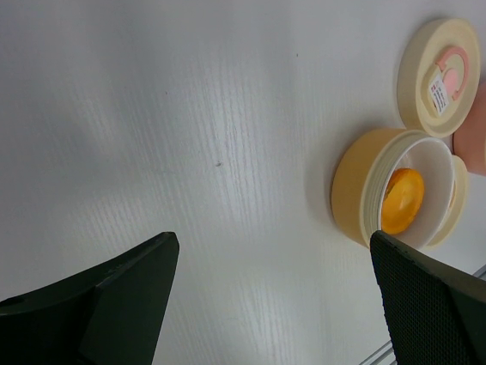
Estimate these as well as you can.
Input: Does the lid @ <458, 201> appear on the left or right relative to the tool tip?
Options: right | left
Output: right
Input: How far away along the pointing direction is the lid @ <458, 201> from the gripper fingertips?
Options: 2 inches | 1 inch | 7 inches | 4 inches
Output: 7 inches
